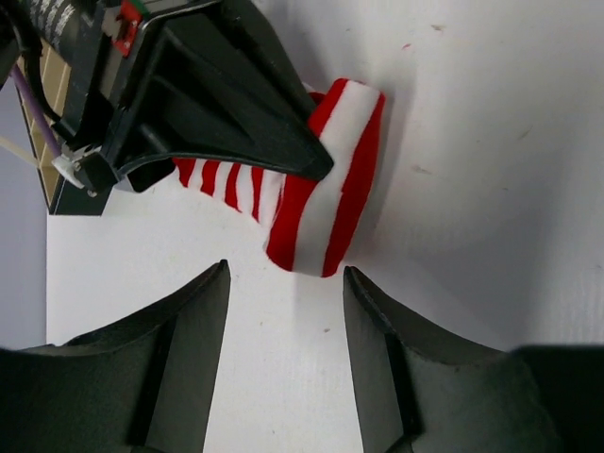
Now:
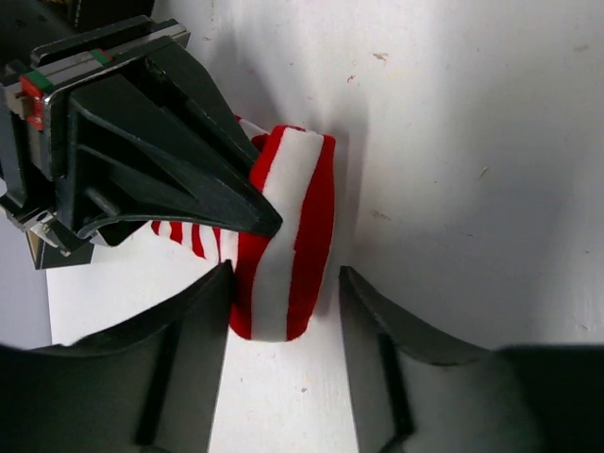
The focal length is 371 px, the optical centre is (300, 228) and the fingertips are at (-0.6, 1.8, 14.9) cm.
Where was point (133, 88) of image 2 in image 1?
[214, 27]
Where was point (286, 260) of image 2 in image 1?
[332, 201]
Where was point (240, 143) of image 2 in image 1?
[300, 92]
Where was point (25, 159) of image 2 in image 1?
[94, 85]
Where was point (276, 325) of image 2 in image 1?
[315, 259]
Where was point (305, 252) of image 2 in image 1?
[351, 195]
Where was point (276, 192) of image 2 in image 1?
[332, 138]
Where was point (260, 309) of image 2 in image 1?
[304, 242]
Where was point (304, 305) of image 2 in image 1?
[343, 244]
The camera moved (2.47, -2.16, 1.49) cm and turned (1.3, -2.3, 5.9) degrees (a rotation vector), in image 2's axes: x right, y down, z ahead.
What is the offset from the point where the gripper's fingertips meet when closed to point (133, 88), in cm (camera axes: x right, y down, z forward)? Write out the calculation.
Same point in image 1: (214, 27)
Lens distortion: small
Corrected for the turn = (214, 27) rotated by (-1.3, 2.3, -5.9) degrees = (211, 48)
Parallax in x = 211 - 133 = 78 px
Pixels from centre = 211 - 300 = -89 px
Depth = (focal length × move right - pixels from centre × move ahead) / parallax = (371 × 2.47 - (-89) × 1.49) / 78 = (916.37 - (-132.61)) / 78 = 1048.98 / 78 = 13.4 cm
Right of the camera ≈ -6.2 cm
Down from the camera ≈ -5.2 cm
From the fingertips = (right, down, depth) - fingertips = (-6.2, -5.2, 13.4) - (-0.6, 1.8, 14.9) = (-5.6, -7.0, -1.5) cm
Would closing now pinch that exact spot? no
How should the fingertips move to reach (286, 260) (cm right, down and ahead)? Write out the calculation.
Same point in image 1: (332, 201)
Lens distortion: small
Corrected for the turn = (332, 201) rotated by (-1.3, 2.3, -5.9) degrees = (344, 205)
Parallax in x = 344 - 286 = 58 px
Pixels from centre = 344 - 300 = 44 px
Depth = (focal length × move right - pixels from centre × move ahead) / parallax = (371 × 2.47 - 44 × 1.49) / 58 = (916.37 - 65.56) / 58 = 850.81 / 58 = 14.7 cm
Right of the camera = (x - centre x) × depth / focal length = (286 - 300) × 14.7 / 371 = -0.6 cm
Down from the camera = (y - centre y) × depth / focal length = (260 - 228) × 14.7 / 371 = 1.3 cm
From the fingertips = (right, down, depth) - fingertips = (-0.6, 1.3, 14.7) - (-0.6, 1.8, 14.9) = (0.0, -0.5, -0.2) cm
Would closing now pinch that exact spot? yes
